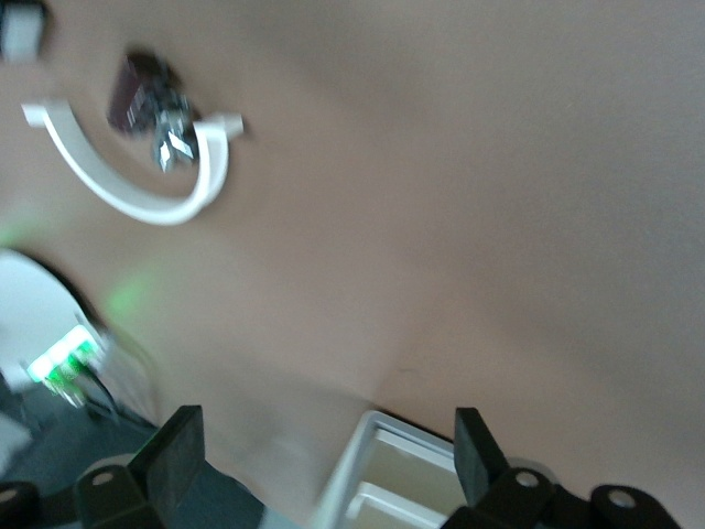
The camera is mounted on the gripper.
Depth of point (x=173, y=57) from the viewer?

29.8 centimeters

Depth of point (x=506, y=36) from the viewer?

22.7 centimeters

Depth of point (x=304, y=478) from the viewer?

64.6 centimeters

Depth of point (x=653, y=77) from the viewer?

21.6 centimeters

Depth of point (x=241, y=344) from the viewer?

48.4 centimeters

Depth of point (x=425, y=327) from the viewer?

37.4 centimeters

